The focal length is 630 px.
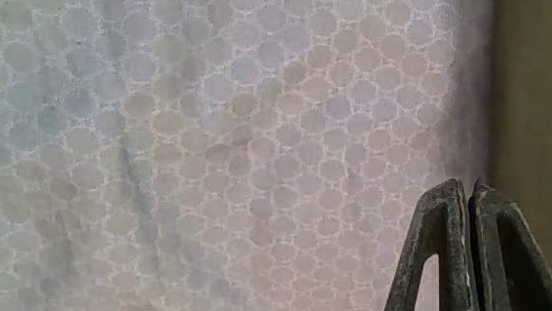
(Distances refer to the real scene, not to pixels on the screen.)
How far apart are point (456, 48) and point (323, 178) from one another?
53 millimetres

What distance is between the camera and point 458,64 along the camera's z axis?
177 millimetres

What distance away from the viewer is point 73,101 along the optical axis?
6.49 inches

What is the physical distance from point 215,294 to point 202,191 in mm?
35

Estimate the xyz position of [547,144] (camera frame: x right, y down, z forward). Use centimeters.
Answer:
(8.0, -0.4, 17.7)

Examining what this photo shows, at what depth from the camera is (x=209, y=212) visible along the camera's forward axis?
180 millimetres

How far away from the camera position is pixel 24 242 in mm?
177

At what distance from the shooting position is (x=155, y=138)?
170 mm

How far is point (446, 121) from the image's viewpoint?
7.12 inches

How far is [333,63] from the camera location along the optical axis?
17.3 cm

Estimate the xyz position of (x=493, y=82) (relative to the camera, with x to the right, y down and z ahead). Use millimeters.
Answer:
(63, -22, 180)

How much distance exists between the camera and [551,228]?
0.184 meters

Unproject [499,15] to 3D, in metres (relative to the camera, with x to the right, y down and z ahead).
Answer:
(0.062, -0.040, 0.173)

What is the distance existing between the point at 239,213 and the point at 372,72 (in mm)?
54

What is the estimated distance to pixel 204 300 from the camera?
0.192m

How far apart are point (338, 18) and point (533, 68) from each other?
56mm

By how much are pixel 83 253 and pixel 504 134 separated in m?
0.121

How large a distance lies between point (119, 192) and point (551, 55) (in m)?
0.122
